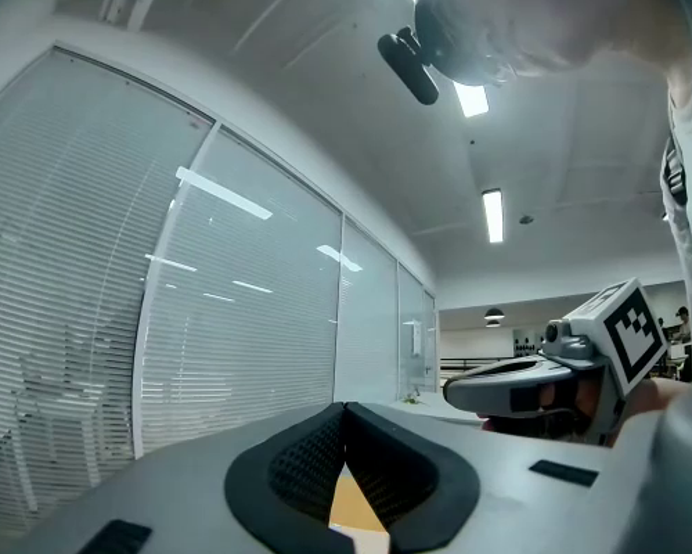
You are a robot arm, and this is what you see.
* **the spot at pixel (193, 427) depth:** 0.62m
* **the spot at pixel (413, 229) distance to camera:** 3.38m
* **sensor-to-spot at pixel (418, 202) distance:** 3.01m
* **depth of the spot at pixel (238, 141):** 1.05m
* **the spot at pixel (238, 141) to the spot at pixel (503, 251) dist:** 4.50m
